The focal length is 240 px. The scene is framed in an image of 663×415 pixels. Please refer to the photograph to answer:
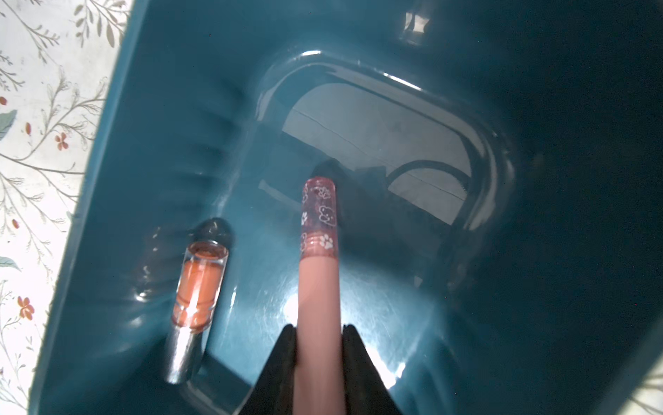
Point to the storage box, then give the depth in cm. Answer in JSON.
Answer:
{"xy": [159, 107], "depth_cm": 7.6}

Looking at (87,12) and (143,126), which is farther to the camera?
(87,12)

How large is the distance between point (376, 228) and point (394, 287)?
3.0 cm

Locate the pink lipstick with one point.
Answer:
(319, 275)

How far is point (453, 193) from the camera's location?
11.7cm

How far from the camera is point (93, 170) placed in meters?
0.066

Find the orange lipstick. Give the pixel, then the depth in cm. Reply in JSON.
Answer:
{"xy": [200, 285], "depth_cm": 12.3}

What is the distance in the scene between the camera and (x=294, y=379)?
2.99 inches

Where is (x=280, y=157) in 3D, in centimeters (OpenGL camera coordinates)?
(-2.9, 2.6, -12.9)

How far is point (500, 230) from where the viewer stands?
11.5cm

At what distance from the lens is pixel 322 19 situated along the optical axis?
10.0 cm

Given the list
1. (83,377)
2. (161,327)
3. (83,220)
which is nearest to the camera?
(83,220)

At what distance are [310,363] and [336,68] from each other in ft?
0.391

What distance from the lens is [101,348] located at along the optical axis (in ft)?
0.314

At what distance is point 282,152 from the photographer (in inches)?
5.04

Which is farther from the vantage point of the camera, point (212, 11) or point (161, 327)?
point (161, 327)

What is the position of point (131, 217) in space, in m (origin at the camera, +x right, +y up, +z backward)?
(-0.074, -0.003, -0.084)

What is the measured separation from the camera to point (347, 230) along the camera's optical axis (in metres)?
0.128

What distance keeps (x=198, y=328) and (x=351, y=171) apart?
11.6 centimetres

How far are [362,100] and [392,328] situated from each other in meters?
0.112
